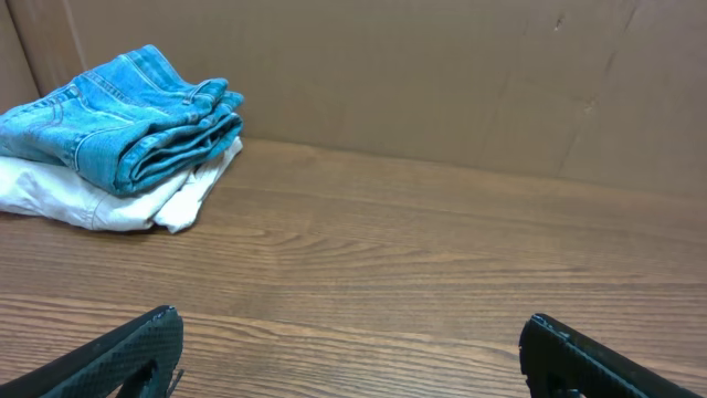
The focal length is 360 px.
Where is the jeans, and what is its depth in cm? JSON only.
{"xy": [130, 125], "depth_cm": 34.4}
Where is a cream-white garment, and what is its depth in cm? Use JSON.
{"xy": [45, 191], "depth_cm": 34.9}
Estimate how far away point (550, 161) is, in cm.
62.6
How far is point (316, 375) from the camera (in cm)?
26.1
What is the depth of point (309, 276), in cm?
34.9
